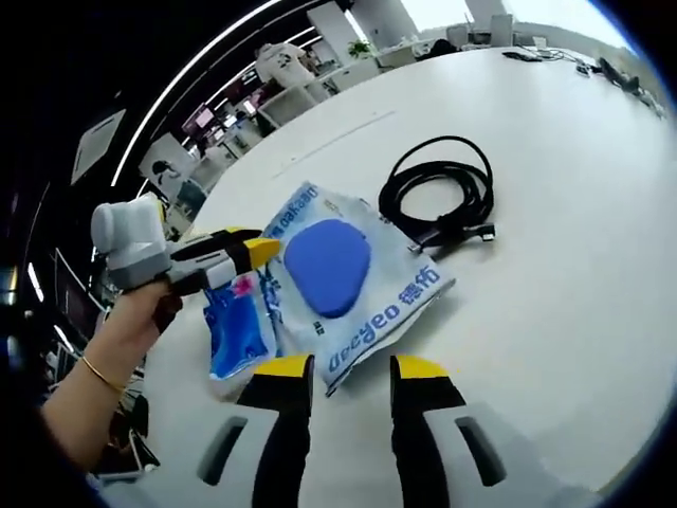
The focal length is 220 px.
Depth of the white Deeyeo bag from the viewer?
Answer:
179 millimeters
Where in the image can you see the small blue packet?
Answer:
(239, 323)
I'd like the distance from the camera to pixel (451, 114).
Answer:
267 millimeters
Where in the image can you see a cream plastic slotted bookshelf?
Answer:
not in frame
